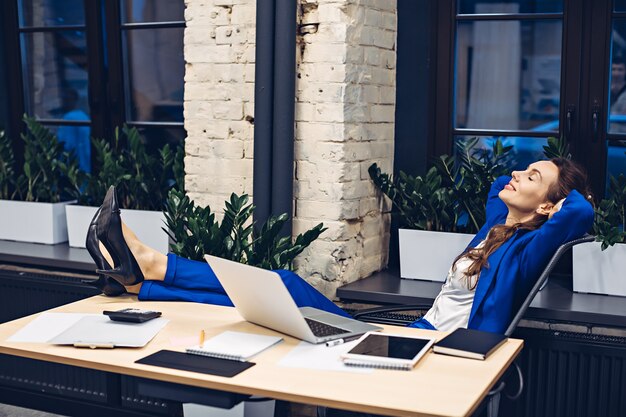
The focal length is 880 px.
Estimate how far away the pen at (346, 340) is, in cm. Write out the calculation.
Edges: (325, 343), (363, 334)
Real span parallel to the image plane ≈ 11.0 cm
Apparent span = √((363 - 325)² + (343 - 334)²) = 39 px
Distance = focal length × real span / apparent span = 880 × 11.0 / 39 = 248.2 cm
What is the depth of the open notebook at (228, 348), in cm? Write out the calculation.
Edges: (186, 351), (282, 339)
Real span parallel to the image plane ≈ 26.8 cm
Apparent span = √((282 - 186)² + (351 - 339)²) = 97 px
Distance = focal length × real span / apparent span = 880 × 26.8 / 97 = 243.1 cm
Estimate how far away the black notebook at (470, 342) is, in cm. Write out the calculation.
Edges: (433, 350), (507, 337)
Real span parallel to the image plane ≈ 20.7 cm
Apparent span = √((507 - 433)² + (350 - 337)²) = 75 px
Distance = focal length × real span / apparent span = 880 × 20.7 / 75 = 242.9 cm
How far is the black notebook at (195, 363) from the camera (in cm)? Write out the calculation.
Edges: (135, 362), (255, 364)
Real span parallel to the image plane ≈ 30.9 cm
Apparent span = √((255 - 135)² + (364 - 362)²) = 120 px
Distance = focal length × real span / apparent span = 880 × 30.9 / 120 = 226.6 cm
